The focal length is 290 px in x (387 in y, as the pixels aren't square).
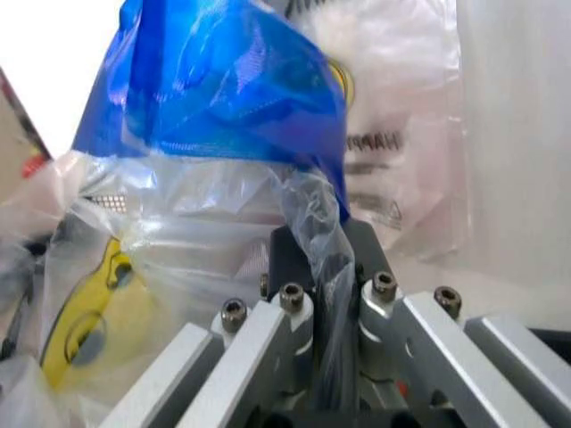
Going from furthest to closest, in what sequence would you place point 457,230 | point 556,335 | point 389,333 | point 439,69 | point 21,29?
point 21,29, point 556,335, point 457,230, point 439,69, point 389,333

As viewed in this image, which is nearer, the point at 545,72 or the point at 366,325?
the point at 366,325

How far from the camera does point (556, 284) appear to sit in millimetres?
359

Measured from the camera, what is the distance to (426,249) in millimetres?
339

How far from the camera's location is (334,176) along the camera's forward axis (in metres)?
0.128

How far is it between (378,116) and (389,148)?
0.030 metres

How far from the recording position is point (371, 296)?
0.092 m

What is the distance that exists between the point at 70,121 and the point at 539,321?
3.048 ft

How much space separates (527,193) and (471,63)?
135 mm

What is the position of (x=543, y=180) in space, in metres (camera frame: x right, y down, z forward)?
(0.291, -0.030, 0.319)

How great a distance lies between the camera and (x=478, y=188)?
350 mm

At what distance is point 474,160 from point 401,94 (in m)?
0.123

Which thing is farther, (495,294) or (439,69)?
(495,294)

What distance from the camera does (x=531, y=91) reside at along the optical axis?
29.3cm

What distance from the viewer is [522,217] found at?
0.344 metres

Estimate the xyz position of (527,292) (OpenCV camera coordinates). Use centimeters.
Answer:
(32.3, 7.5, 37.8)

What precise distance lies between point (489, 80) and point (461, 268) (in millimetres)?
193

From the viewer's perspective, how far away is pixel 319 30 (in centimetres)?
33.2

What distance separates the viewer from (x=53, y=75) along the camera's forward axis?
621mm

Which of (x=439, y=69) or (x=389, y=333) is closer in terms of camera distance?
(x=389, y=333)

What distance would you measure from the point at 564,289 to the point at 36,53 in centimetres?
98.0

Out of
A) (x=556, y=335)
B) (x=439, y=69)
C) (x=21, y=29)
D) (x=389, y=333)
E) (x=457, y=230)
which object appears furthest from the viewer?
(x=21, y=29)

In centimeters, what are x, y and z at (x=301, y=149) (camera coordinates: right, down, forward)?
(0.7, -2.0, 11.6)
